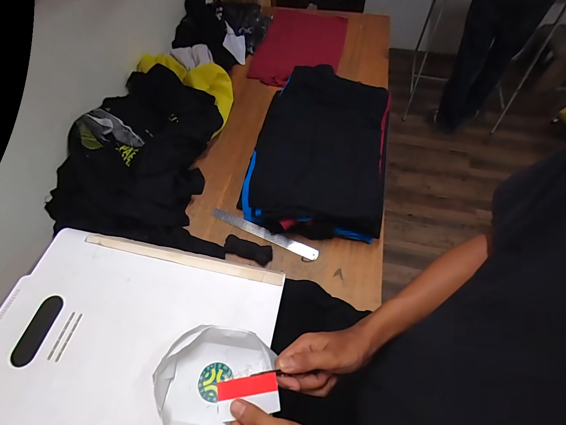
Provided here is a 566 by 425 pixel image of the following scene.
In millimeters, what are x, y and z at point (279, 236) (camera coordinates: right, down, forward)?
(-8, 65, 811)

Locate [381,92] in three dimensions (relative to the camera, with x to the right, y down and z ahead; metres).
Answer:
(0.308, -0.373, 0.922)

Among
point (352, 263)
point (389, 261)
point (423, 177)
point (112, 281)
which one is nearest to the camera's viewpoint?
point (112, 281)

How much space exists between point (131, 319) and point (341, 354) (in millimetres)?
396

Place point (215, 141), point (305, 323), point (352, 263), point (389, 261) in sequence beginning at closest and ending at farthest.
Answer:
point (305, 323)
point (352, 263)
point (215, 141)
point (389, 261)

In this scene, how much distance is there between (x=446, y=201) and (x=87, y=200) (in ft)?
6.021

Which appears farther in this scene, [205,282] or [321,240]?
[321,240]

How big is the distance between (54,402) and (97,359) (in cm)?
8.1

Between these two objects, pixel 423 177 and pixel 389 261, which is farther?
pixel 423 177

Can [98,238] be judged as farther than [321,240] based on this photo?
No

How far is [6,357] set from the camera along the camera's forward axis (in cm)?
51.5

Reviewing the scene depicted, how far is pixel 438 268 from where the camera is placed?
0.427 metres

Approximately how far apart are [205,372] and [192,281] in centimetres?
16.3

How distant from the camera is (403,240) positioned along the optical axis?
1.662 metres

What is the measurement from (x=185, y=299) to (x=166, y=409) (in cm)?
17.5

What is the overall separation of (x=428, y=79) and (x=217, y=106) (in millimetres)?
1832

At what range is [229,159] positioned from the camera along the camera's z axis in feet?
3.168

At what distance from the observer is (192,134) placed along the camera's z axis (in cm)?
88.2

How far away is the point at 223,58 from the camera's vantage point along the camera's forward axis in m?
1.181

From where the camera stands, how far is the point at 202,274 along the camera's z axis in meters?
0.591

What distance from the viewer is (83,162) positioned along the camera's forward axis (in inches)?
31.12

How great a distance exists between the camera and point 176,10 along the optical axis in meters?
1.227

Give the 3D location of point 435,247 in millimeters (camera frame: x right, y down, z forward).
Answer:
(845, 192, 1632)
